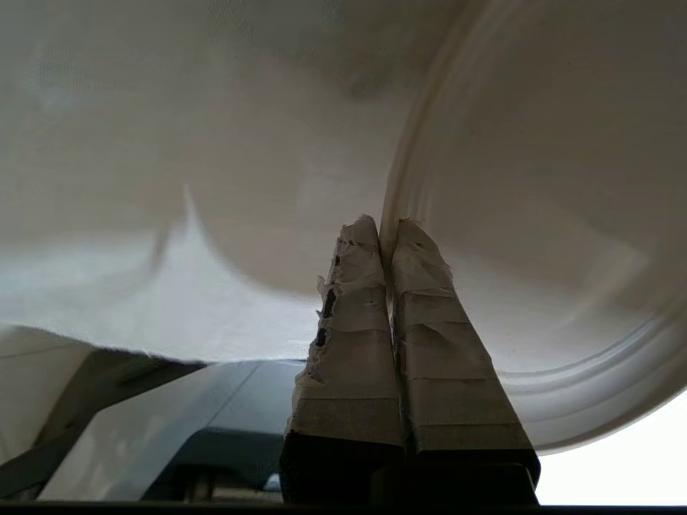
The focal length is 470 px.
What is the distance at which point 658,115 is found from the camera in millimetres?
184

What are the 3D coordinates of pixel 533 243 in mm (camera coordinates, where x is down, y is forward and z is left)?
(-6, 190, -78)

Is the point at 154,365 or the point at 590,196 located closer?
the point at 590,196

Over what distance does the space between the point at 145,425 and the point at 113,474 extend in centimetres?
5.9

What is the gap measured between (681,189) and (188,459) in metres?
0.46

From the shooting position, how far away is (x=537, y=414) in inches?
7.65

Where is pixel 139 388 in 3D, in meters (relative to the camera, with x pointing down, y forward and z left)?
(0.122, 0.431, 0.191)

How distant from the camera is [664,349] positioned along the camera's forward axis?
200mm

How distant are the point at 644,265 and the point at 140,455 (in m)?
0.44

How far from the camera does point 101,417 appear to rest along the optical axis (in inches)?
16.80

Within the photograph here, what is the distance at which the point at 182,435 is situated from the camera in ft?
1.46

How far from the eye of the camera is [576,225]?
0.19 m

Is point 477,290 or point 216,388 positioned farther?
point 216,388

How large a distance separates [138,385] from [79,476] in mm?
102

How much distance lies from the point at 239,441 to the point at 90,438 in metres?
0.14

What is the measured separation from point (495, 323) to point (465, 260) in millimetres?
32

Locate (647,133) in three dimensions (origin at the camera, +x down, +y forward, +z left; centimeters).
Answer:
(-5.0, 18.7, -12.3)

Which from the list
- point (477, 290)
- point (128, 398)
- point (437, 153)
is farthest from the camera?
point (128, 398)

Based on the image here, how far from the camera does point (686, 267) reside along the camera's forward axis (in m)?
0.20

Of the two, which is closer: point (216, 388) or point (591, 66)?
point (591, 66)

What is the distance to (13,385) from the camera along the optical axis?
61.0cm

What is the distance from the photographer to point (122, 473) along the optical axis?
0.44 meters

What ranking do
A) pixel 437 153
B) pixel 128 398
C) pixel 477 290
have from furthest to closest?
pixel 128 398
pixel 477 290
pixel 437 153
